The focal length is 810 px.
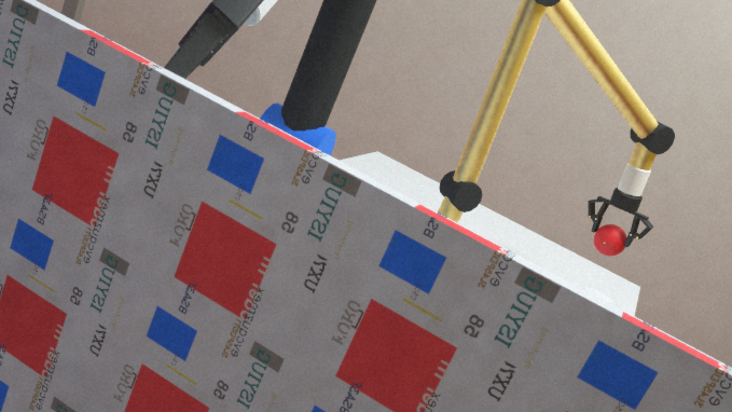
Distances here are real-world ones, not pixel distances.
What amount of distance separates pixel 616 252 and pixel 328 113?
0.751 meters

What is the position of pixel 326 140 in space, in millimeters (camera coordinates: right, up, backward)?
(-71, 116, -1443)

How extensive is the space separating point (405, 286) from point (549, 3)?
0.915 m

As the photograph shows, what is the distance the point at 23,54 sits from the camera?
2.607 ft

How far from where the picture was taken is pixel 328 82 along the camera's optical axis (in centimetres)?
140.5

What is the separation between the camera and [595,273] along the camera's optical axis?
213.7cm

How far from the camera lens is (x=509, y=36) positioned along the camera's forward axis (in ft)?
4.866

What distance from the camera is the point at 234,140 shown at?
72.3cm

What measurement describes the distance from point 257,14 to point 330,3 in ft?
1.328

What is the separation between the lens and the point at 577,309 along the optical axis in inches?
25.03

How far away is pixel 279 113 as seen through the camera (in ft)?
4.740

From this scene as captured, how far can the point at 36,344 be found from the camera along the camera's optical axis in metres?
0.843

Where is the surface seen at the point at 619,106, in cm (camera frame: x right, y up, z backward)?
(50.3, 19.8, -163.7)

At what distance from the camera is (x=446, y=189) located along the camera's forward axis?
1.581 metres

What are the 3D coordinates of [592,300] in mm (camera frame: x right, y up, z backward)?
(176, -73, -634)
